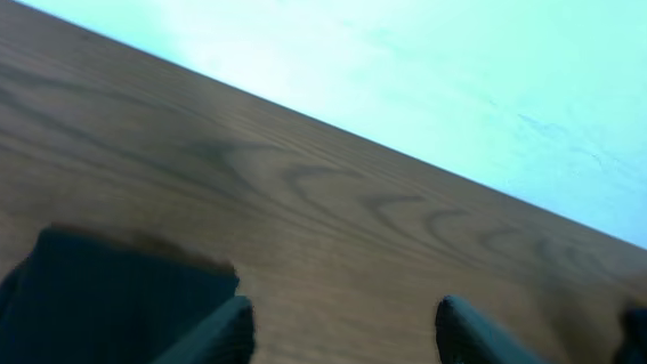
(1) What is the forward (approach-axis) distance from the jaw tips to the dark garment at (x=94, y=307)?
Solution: 12.1 centimeters
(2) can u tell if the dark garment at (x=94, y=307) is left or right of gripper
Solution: left
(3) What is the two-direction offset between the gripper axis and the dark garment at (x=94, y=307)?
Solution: left 17.6 centimeters / down 11.9 centimeters
